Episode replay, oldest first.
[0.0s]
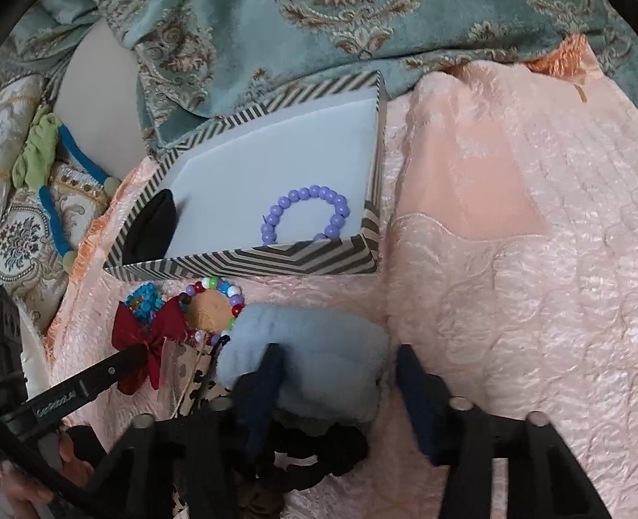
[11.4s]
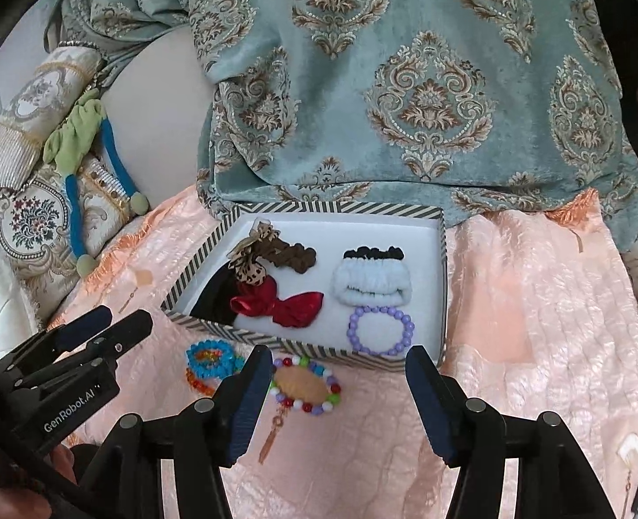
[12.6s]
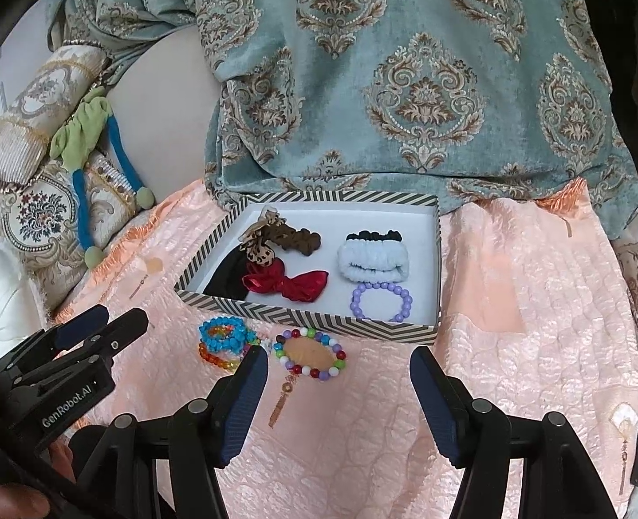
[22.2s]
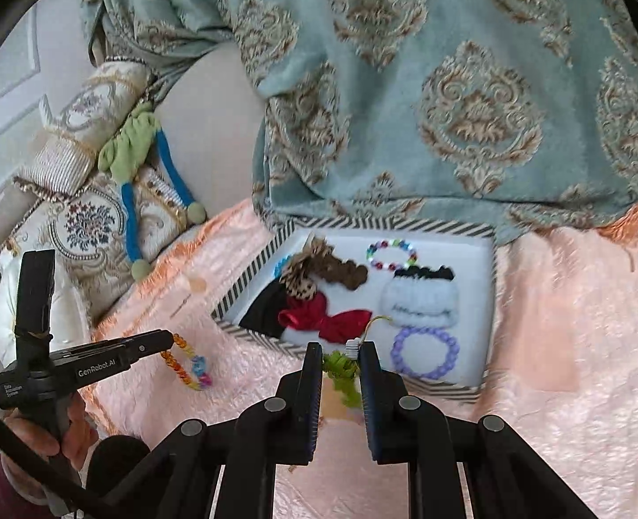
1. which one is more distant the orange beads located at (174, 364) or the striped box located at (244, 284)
Farther: the striped box
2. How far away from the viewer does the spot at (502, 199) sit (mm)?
Close to 353 millimeters.
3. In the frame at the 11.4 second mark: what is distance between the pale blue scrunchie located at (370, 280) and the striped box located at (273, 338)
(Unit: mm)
Around 112 millimeters, point to point.
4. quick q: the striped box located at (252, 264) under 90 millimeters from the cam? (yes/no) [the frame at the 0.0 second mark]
no
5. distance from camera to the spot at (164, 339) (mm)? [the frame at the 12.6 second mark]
Estimated at 313 millimeters.
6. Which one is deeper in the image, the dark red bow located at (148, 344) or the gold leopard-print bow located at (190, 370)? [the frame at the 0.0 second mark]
The dark red bow is farther.
